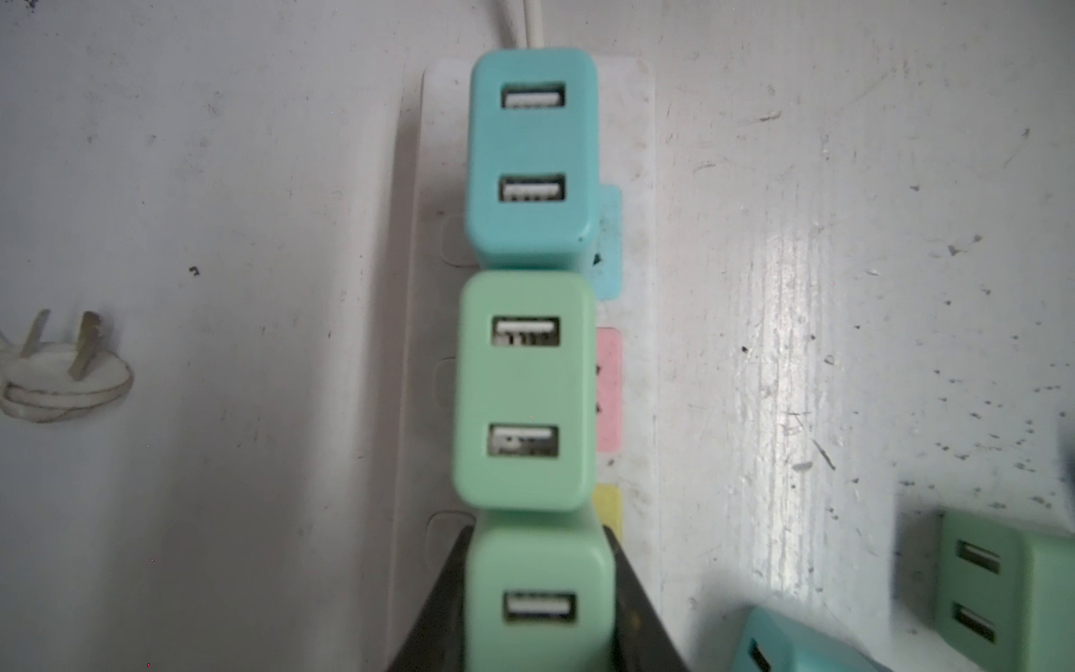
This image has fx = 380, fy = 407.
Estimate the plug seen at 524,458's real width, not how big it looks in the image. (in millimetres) 25 millimetres or so.
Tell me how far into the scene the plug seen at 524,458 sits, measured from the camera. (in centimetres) Close to 6.5 centimetres.
